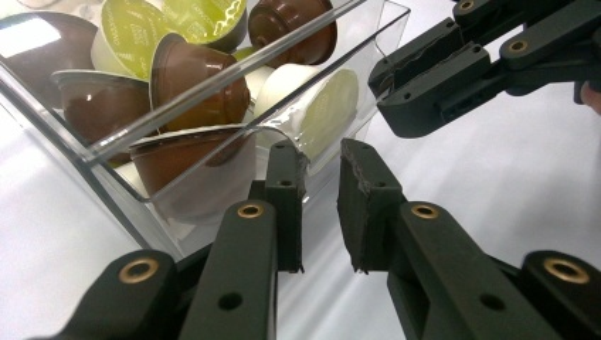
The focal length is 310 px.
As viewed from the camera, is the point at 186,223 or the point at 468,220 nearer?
the point at 186,223

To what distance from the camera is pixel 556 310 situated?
2.00 inches

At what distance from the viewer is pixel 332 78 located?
4.64 inches

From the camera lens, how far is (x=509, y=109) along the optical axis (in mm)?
266

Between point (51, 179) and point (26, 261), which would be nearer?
point (26, 261)

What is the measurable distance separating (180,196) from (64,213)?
15.6cm

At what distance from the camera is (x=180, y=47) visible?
0.13 metres

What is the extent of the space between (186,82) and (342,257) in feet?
0.40

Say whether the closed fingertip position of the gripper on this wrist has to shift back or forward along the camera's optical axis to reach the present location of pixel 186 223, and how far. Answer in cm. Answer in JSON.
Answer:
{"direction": "back", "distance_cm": 2.5}

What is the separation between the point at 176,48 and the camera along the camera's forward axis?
125 millimetres

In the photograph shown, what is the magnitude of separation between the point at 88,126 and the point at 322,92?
0.09 m

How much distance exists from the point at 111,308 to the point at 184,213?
3.9 centimetres

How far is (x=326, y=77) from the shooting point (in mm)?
116

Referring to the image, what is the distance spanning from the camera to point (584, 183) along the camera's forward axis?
0.22 m

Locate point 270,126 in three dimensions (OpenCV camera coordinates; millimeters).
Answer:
(-10, -14, 101)

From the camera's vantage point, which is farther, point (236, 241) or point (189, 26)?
point (189, 26)

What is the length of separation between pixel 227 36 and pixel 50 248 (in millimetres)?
157

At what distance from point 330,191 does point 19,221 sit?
189 millimetres

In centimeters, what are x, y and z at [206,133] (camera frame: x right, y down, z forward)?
(-3.0, -1.2, 9.9)

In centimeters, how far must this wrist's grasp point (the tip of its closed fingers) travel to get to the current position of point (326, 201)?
8.9

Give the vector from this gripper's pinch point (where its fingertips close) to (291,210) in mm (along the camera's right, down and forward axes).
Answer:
(-12, 8, -34)

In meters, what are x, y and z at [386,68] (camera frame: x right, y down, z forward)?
(0.036, -0.042, 0.128)

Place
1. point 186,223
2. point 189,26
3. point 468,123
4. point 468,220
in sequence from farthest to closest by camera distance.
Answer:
1. point 468,123
2. point 468,220
3. point 189,26
4. point 186,223

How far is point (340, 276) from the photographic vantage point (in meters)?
0.17

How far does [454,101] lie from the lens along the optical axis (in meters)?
0.11

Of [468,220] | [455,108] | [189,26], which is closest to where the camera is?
[455,108]

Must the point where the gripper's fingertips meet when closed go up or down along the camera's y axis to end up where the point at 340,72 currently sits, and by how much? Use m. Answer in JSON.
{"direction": "up", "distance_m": 0.040}
